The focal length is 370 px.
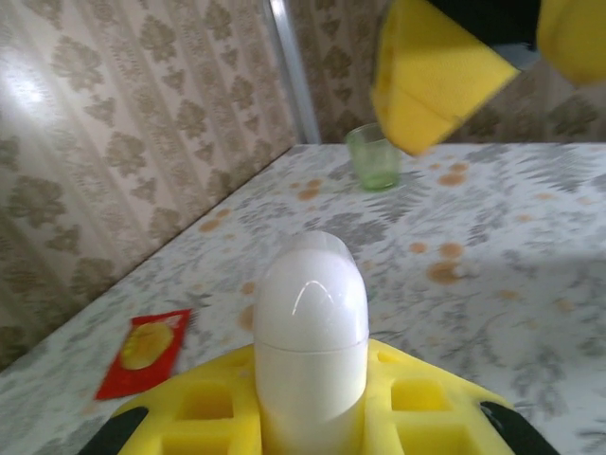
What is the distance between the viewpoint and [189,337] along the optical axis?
42.9cm

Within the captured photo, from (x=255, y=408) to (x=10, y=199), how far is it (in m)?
0.55

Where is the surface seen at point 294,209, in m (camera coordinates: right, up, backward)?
(-0.019, 0.030, -0.623)

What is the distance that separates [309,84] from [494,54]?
756mm

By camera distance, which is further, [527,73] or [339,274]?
[527,73]

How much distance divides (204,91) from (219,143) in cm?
9.9

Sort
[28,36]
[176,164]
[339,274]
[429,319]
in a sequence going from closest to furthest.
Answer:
1. [339,274]
2. [429,319]
3. [28,36]
4. [176,164]

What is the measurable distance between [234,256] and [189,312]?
0.402ft

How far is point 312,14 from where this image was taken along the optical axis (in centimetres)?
74.5

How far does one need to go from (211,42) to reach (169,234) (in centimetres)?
36.3

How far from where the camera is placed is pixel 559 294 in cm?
35.1

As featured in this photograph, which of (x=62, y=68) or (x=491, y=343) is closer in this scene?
(x=491, y=343)

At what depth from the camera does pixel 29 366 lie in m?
0.46

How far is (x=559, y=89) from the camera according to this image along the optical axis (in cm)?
59.0

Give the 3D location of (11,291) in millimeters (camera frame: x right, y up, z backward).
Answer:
(-384, -82, -475)

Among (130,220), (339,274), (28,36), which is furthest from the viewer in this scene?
(130,220)

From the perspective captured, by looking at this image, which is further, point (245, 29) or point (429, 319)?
point (245, 29)

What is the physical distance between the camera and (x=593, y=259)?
1.232 ft

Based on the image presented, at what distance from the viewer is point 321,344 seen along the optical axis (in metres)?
0.06

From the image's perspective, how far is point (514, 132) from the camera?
0.66 m

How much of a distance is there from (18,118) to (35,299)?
23.9 centimetres

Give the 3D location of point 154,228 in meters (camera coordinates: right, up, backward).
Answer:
(-0.260, -0.001, -0.631)

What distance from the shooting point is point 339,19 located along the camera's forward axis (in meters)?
0.72
